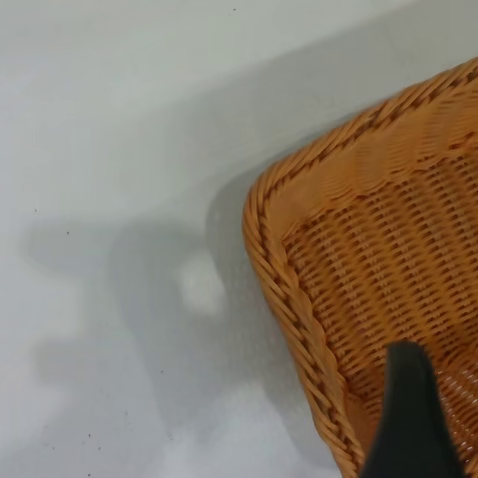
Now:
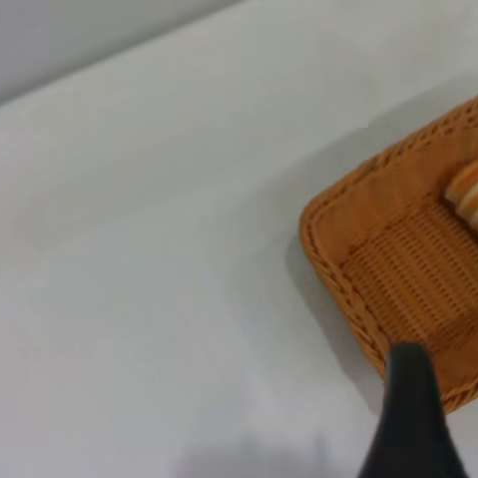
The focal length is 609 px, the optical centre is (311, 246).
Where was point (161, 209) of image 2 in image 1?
[6, 109]
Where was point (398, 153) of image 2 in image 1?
[413, 103]
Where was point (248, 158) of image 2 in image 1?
[165, 46]
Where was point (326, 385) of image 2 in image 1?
[242, 415]
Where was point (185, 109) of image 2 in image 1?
out of view
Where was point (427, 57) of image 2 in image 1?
out of view
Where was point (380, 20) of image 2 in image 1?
out of view
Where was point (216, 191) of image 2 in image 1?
[104, 93]
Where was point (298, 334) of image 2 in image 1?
[211, 339]
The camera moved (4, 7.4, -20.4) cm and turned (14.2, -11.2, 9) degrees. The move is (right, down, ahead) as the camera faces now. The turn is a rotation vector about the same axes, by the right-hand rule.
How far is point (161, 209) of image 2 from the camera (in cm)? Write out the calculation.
Match in image 1: (6, 109)
Lens distortion: small
Corrected for the turn = (6, 109) rotated by (-14.2, 11.2, -9) degrees = (142, 302)
Shift in y = 302 - 209 = 93 px
Pixels from centre = 302 - 246 = 56 px
Depth = (focal length * move down - pixels from centre * move ahead) / shift = (609 * 7.4 - 56 * (-20.4)) / 93 = (4506.6 - (-1142.4)) / 93 = 5649 / 93 = 60.7 cm
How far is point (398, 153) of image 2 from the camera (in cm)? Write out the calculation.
Match in image 1: (413, 103)
Lens distortion: small
Corrected for the turn = (413, 103) rotated by (-14.2, 11.2, -9) degrees = (523, 229)
Shift in x = 523 - 398 = 125 px
Pixels from centre = 523 - 311 = 212 px
Depth = (focal length * move right - pixels from centre * move ahead) / shift = (609 * 4 - 212 * (-20.4)) / 125 = (2436 - (-4324.8)) / 125 = 6760.8 / 125 = 54.1 cm
